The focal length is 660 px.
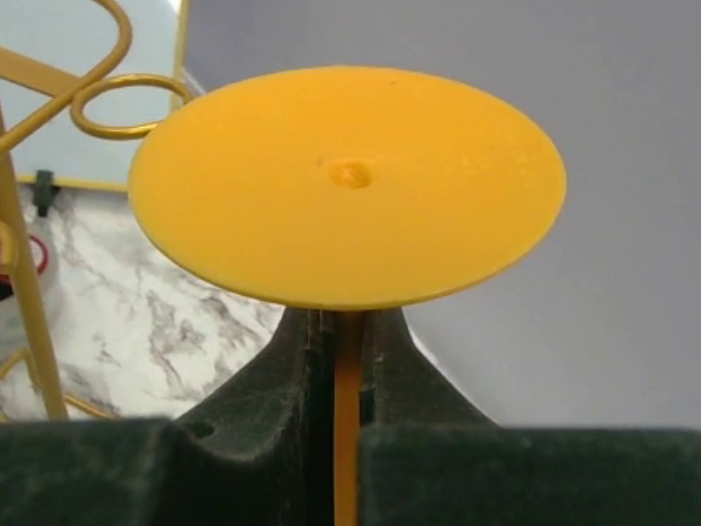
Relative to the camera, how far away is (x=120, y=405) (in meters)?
0.488

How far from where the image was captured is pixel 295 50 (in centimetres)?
59.6

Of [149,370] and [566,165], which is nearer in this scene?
[566,165]

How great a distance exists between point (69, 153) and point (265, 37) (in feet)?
0.695

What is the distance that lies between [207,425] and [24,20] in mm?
578

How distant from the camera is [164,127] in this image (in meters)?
0.121

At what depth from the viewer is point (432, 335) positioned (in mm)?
584

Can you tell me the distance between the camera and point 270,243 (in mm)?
99

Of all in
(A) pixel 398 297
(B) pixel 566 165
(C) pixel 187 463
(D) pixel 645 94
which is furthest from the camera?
(B) pixel 566 165

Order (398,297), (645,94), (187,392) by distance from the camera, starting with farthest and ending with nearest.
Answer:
(187,392) → (645,94) → (398,297)

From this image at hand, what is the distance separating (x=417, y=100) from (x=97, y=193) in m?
0.543

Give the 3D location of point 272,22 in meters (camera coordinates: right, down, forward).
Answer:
(-0.074, -0.229, 0.610)

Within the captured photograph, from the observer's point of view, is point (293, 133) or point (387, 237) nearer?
point (387, 237)

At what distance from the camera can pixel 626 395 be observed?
1.421ft

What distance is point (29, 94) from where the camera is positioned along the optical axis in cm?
55.5

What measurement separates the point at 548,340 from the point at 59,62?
1.513ft

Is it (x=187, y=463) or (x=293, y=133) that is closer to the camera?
(x=187, y=463)

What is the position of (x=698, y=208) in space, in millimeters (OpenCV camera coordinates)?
(189, -29, 344)

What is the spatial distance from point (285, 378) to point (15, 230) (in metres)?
0.204

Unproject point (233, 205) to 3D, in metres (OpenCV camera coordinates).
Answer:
(-0.019, -0.009, 0.106)

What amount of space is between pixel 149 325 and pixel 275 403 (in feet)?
1.568

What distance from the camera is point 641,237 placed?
378mm

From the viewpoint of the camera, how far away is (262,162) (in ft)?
0.378
